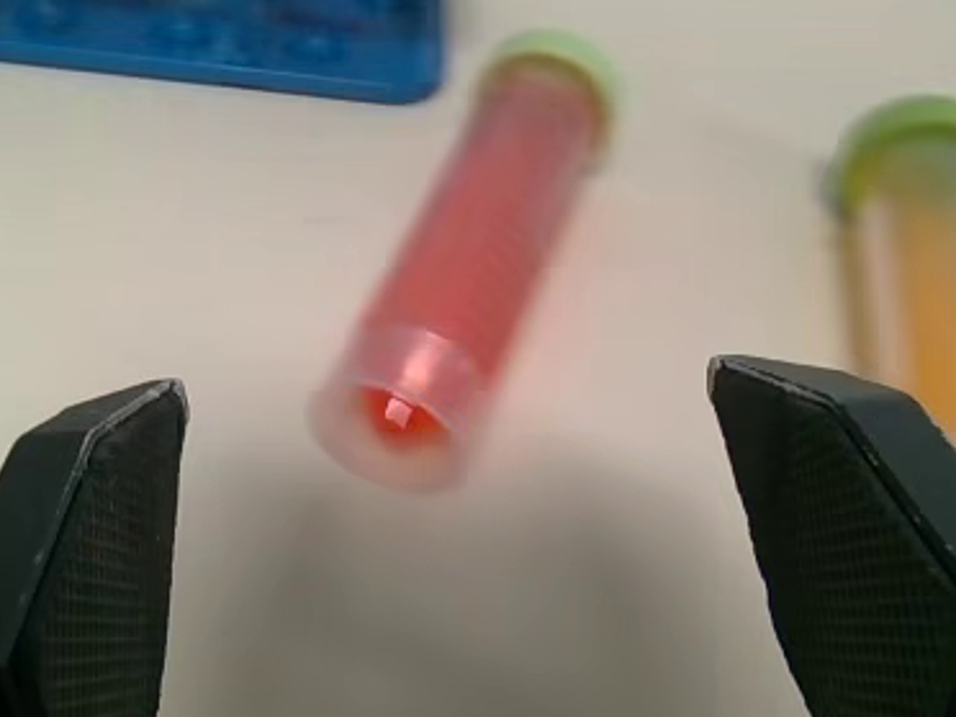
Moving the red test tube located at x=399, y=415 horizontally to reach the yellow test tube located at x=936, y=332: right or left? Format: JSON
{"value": "right"}
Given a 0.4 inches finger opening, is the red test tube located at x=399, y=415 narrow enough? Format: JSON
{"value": false}
